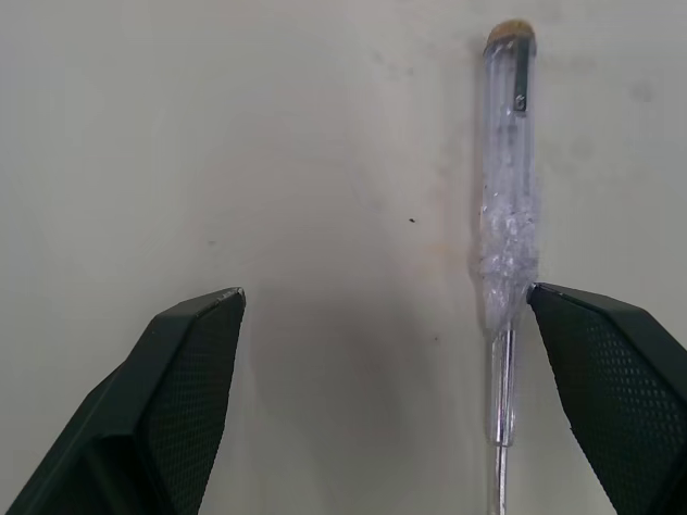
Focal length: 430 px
The distance from the camera to the spot at pixel column 486, row 468 is 10 cm.
Depth comparison of the spot at pixel column 425, row 288 and the spot at pixel column 572, row 410: the farther is the spot at pixel column 425, row 288.
Checking the spot at pixel column 177, row 313 against the spot at pixel column 639, row 84, the one with less depth is the spot at pixel column 177, row 313.
